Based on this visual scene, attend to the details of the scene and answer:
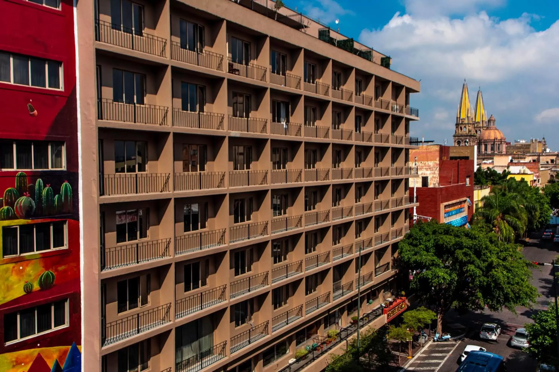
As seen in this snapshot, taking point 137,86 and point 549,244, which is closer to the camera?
point 137,86

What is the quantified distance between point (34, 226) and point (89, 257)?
219 cm

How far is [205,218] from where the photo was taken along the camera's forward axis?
21828mm

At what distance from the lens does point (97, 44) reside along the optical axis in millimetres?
15922

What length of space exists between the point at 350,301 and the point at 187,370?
1638 cm

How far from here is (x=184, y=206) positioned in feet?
67.7

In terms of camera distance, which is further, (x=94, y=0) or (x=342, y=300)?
(x=342, y=300)

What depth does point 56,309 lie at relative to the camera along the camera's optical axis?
52.1 ft

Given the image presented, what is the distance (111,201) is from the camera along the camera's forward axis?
54.7 feet

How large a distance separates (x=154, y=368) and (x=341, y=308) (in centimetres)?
1720

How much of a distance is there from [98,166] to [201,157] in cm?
586

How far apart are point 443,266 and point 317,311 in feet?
43.3

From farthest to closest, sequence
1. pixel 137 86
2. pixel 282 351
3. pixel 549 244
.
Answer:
pixel 549 244 → pixel 282 351 → pixel 137 86

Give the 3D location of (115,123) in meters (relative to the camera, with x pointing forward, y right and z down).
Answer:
(16.70, -6.06, -2.31)

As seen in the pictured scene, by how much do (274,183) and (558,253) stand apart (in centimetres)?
6319

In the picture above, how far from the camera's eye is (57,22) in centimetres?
1559

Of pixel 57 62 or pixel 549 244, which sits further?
pixel 549 244

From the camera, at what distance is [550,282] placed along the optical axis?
56.4 metres

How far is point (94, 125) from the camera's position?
16.0 metres

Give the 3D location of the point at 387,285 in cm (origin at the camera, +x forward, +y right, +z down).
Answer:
(4000, 955, 882)

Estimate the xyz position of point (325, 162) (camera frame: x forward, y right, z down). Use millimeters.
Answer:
(30078, 3059, -1545)

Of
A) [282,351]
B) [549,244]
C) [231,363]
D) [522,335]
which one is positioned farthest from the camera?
[549,244]

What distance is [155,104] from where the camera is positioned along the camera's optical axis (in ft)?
62.5
